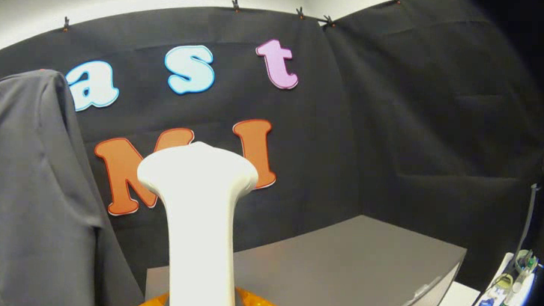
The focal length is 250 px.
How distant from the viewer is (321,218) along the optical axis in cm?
114.5

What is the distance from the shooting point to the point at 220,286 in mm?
104

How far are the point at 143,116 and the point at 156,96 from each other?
0.342 feet

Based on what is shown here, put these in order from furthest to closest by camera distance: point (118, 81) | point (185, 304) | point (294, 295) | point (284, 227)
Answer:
point (284, 227) → point (118, 81) → point (294, 295) → point (185, 304)

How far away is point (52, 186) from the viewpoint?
0.578 ft

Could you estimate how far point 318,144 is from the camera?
116.1 cm

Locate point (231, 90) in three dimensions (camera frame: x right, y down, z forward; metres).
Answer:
(-0.155, -0.300, 0.991)

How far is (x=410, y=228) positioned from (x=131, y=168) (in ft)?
4.13

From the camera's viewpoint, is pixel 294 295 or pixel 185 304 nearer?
pixel 185 304

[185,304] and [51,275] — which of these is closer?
[185,304]

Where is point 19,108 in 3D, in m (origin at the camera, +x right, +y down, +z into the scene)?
(-0.289, -0.085, 0.175)

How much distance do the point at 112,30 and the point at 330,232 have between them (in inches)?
47.17

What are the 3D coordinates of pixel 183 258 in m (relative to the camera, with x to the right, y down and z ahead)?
(-0.045, 0.065, 0.114)

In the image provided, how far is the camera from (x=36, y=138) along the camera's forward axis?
0.592 feet

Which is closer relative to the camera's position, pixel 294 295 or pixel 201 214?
pixel 201 214

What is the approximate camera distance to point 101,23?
2.539ft

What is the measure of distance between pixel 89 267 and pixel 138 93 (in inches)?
32.47

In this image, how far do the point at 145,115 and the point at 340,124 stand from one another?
35.73 inches

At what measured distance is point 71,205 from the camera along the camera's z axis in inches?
7.15

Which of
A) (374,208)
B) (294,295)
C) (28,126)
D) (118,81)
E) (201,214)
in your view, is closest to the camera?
(201,214)

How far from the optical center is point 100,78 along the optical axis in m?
0.75

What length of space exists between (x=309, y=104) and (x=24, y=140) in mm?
1109

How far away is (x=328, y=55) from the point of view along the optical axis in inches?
50.13
